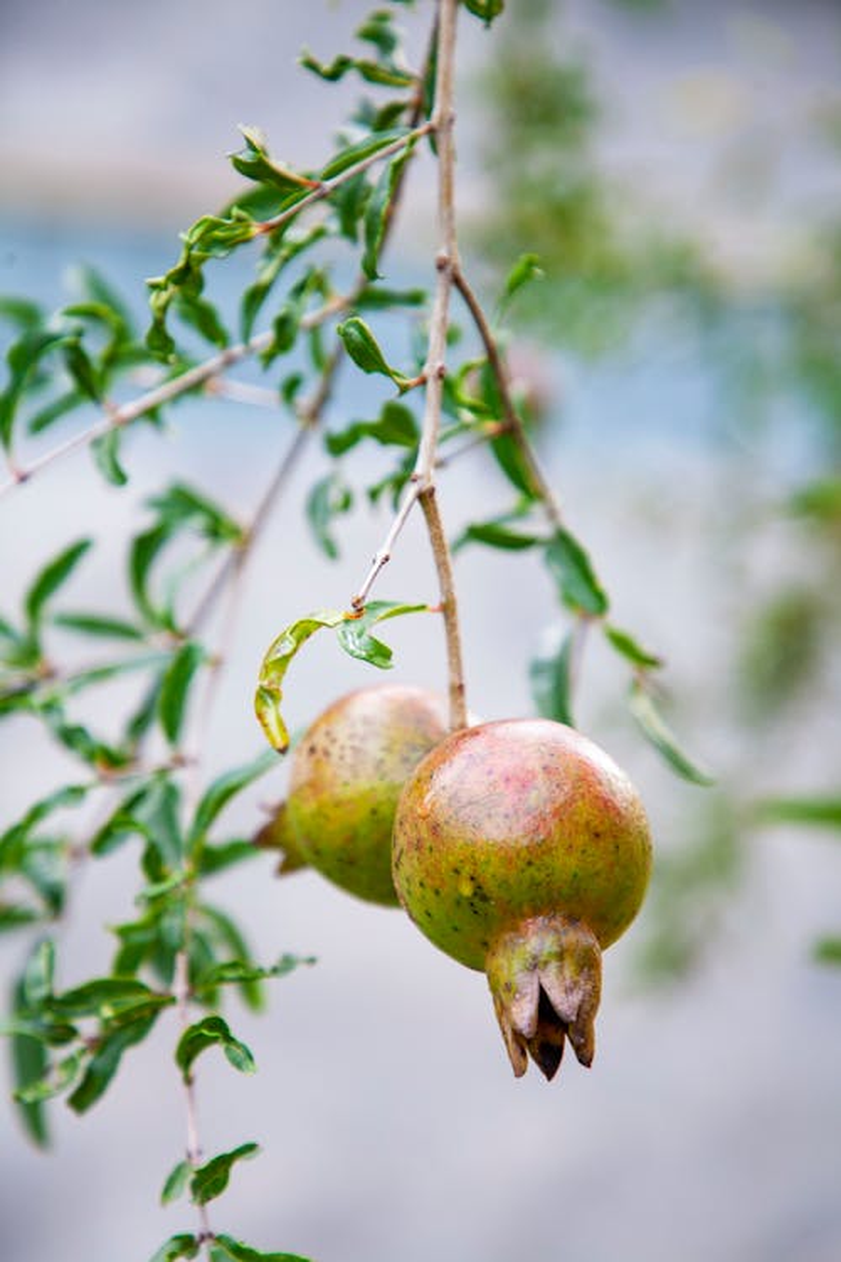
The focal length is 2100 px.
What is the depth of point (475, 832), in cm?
53.6
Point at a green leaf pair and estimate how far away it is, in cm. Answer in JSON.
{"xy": [301, 635], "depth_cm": 52.6}
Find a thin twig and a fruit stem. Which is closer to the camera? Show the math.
Thin twig: pixel (507, 397), depth ≈ 65.8 cm
Fruit stem: pixel (446, 608), depth ≈ 55.6 cm
Comparison: 55.6 < 65.8
Answer: fruit stem
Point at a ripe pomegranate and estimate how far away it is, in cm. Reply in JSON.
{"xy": [525, 874], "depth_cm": 53.3}
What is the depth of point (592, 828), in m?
0.538
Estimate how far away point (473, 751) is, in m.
0.548
